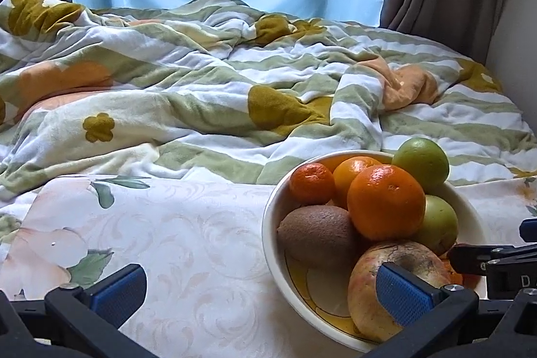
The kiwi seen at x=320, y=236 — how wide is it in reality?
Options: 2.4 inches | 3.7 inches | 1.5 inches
2.4 inches
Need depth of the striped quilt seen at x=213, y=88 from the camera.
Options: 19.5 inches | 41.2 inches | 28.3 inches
28.3 inches
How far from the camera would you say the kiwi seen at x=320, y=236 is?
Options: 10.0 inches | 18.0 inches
10.0 inches
